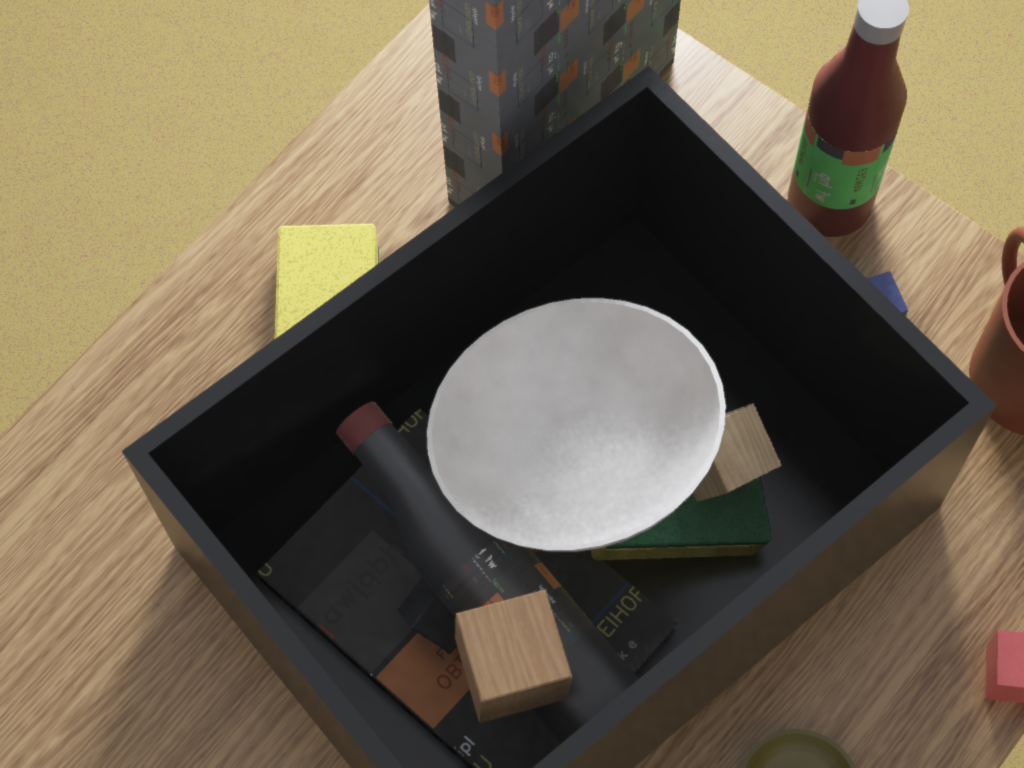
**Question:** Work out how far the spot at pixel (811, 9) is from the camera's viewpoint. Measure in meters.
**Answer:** The depth is 2.379 m.

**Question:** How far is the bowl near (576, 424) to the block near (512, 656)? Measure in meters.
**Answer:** Around 0.182 m, point to point.

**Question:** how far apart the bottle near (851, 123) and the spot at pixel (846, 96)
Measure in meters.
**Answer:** Best guess: 0.020 m.

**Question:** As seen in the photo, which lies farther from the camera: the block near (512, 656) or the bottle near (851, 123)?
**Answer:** The bottle, I'd say.

